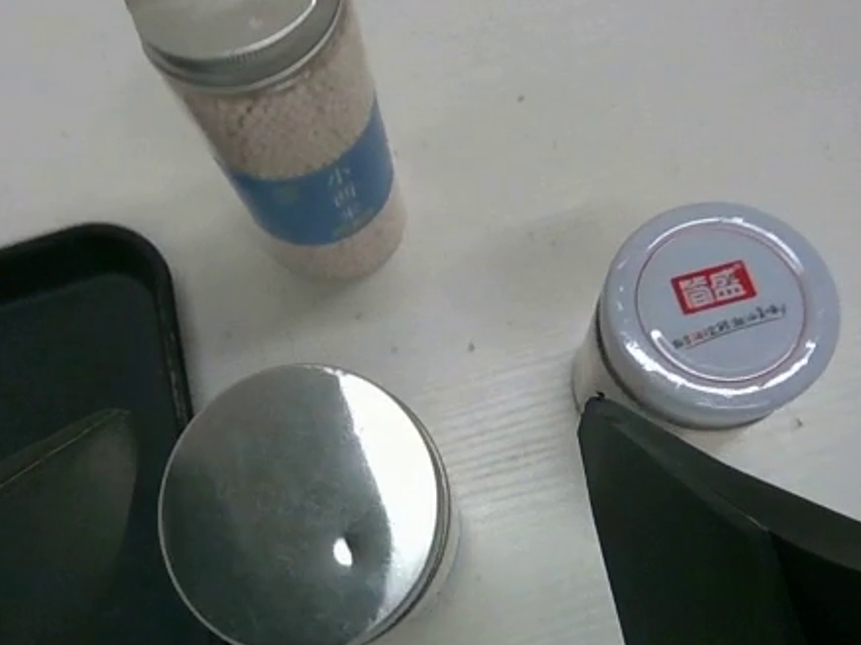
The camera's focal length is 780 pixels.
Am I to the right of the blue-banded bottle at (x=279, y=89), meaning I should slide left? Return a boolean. True
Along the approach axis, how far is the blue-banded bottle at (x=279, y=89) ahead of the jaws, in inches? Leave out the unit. 4.0
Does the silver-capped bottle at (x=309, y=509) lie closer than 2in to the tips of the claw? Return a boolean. True
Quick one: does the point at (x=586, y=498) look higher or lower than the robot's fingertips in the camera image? Lower
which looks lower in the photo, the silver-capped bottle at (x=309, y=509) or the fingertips The silver-capped bottle at (x=309, y=509)
